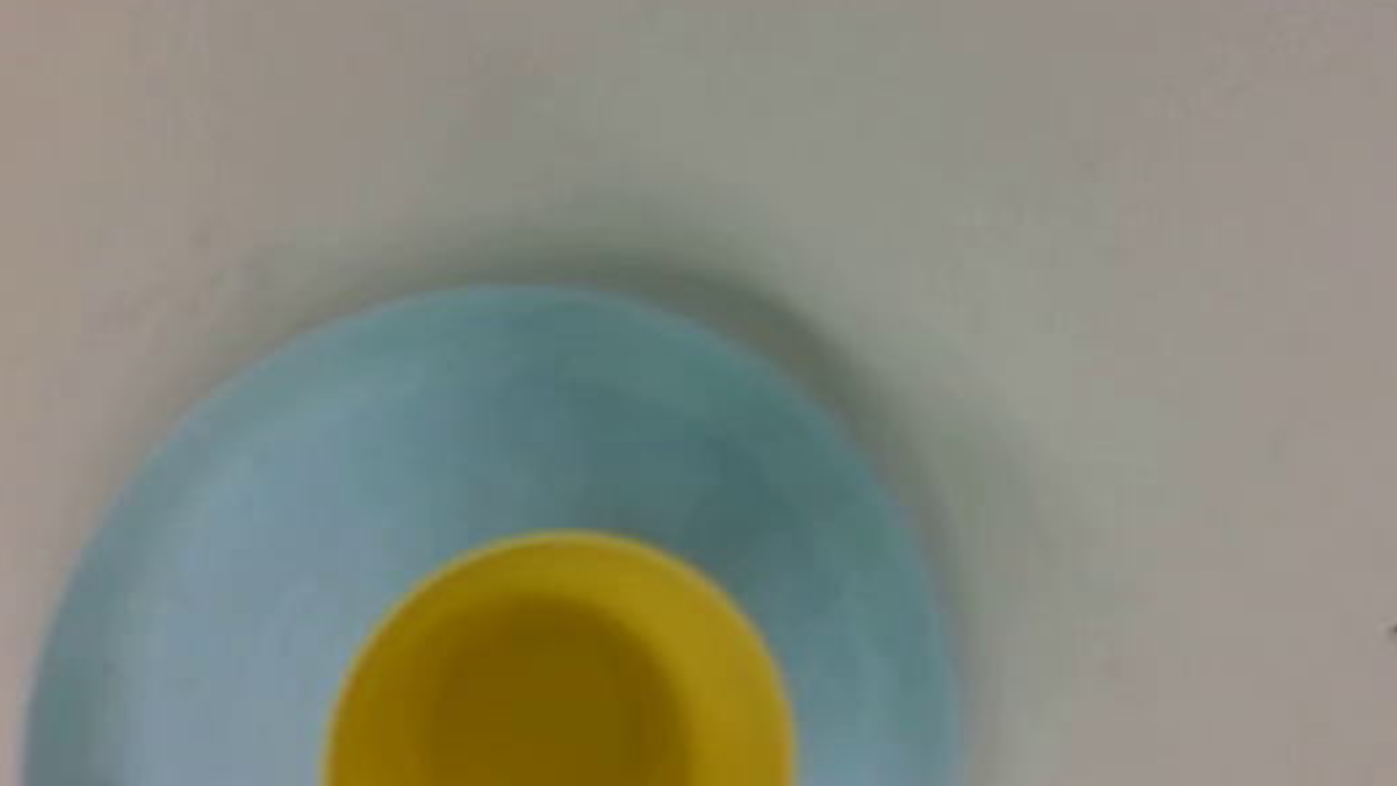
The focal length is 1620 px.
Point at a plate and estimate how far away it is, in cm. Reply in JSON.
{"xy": [434, 426], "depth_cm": 34.5}
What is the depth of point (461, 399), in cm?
34.6
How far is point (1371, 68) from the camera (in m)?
0.371
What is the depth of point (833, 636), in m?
0.351
